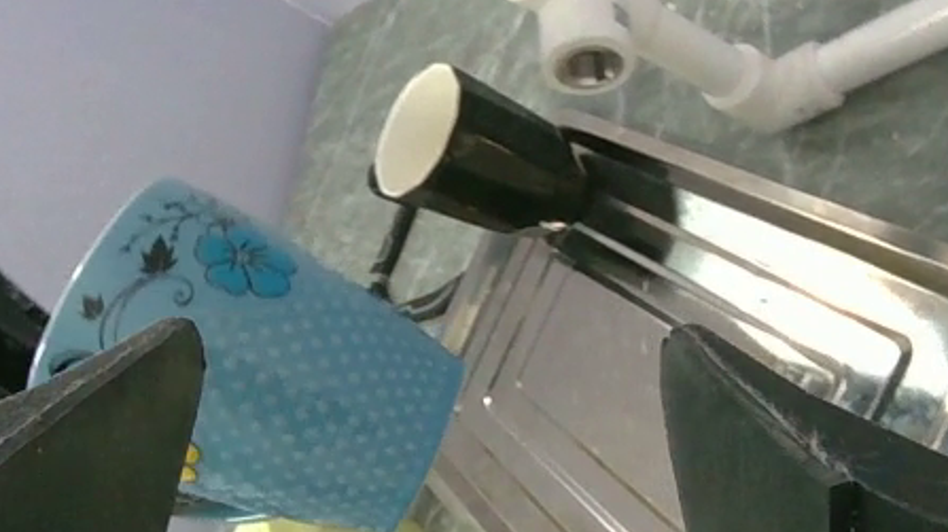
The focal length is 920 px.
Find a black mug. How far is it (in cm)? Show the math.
Position in the image: (478, 162)
Edges: (387, 122), (588, 183)
Span in the image = sqrt((588 - 387)^2 + (183 - 122)^2) = 210 px
True span ≈ 12.8 cm
Distance = focal length * true span / span in the image = 920 * 12.8 / 210 = 56.1 cm
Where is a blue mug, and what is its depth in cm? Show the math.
Position in the image: (334, 380)
Edges: (76, 274), (416, 495)
Span in the image = sqrt((416 - 76)^2 + (495 - 274)^2) = 406 px
True span ≈ 10.7 cm
Distance = focal length * true span / span in the image = 920 * 10.7 / 406 = 24.2 cm
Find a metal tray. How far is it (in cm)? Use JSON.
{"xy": [864, 306], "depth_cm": 40.1}
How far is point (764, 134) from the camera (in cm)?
47.7
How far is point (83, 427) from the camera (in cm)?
10.5
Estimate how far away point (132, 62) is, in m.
0.90
